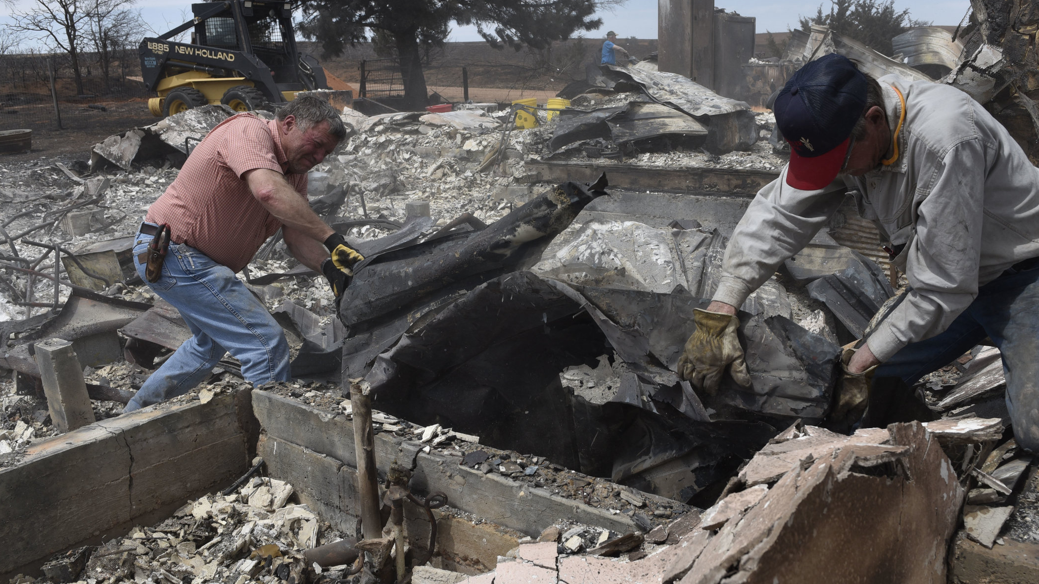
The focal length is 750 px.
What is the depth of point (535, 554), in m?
2.404
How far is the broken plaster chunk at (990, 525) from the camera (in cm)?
218.4
